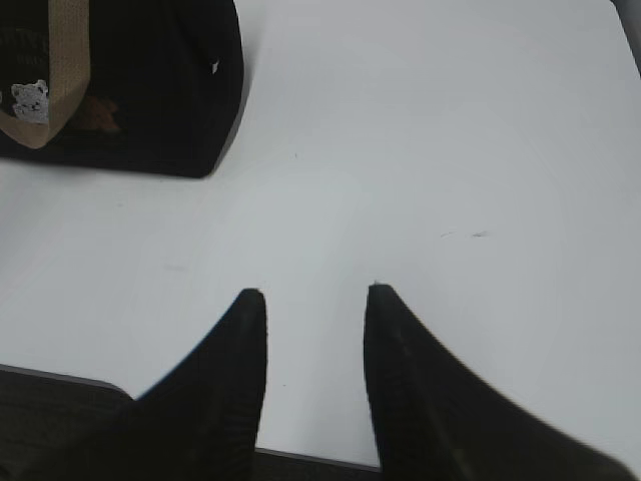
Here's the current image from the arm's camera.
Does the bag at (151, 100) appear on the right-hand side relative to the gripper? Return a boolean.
False
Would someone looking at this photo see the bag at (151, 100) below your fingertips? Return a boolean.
False.
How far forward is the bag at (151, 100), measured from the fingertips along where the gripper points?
About 28.6 cm.
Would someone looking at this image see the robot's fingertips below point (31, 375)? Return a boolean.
False.
